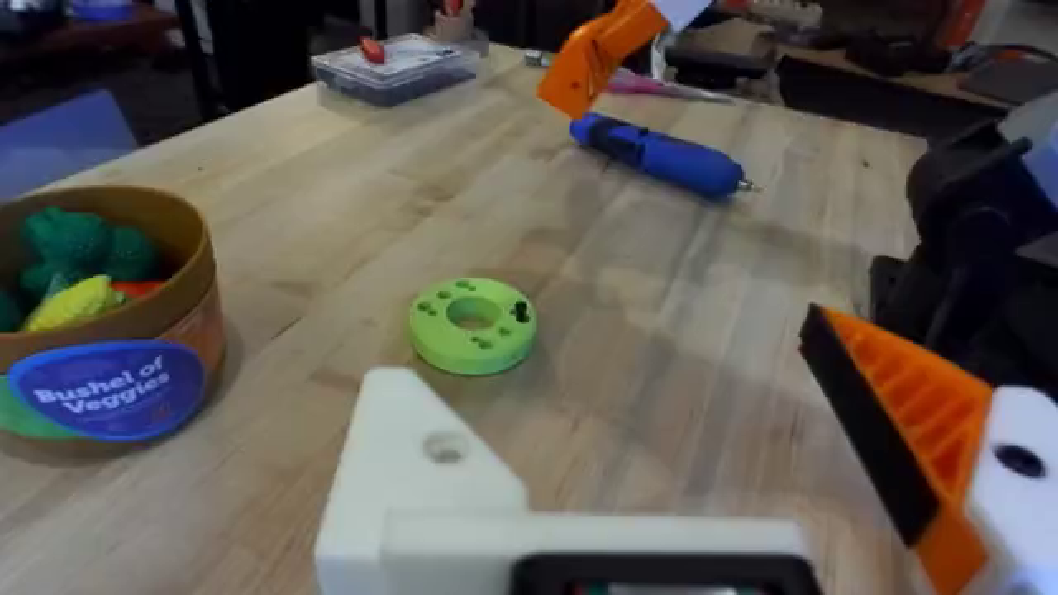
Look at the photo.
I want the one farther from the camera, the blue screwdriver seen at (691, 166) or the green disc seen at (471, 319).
the blue screwdriver
